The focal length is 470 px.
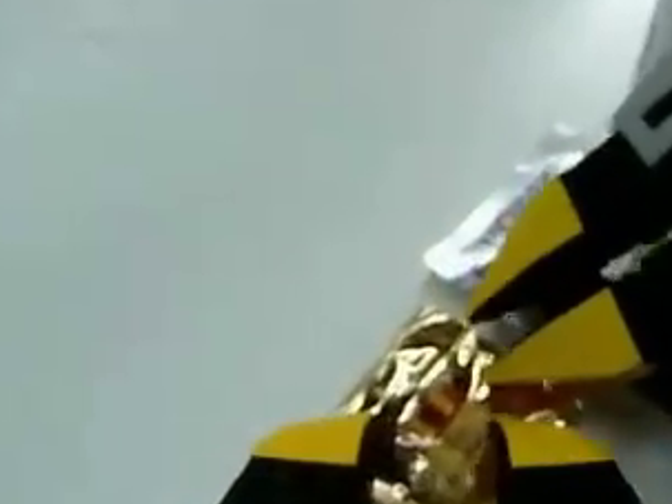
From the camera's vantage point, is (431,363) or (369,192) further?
(369,192)

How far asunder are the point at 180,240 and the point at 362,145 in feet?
0.309

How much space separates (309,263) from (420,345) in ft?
0.178

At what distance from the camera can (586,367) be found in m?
0.095

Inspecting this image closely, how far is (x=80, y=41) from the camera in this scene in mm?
340

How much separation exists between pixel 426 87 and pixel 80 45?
29.8cm

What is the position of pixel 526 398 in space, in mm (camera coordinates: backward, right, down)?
(-128, 55, 45)

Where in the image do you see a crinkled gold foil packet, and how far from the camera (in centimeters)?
[438,420], 13.0 centimeters

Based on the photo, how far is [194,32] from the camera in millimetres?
319

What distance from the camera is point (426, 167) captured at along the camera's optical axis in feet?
0.675

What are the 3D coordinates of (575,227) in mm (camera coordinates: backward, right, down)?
(-109, 61, -5)

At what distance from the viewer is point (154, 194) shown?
20.9 centimetres

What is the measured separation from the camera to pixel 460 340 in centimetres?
14.4

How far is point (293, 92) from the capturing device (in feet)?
0.827

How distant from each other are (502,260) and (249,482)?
0.089 m

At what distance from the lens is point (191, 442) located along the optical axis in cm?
13.7

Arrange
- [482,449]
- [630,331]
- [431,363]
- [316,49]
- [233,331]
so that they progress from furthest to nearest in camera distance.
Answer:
[316,49]
[233,331]
[431,363]
[482,449]
[630,331]

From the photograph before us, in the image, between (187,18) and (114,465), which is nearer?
(114,465)
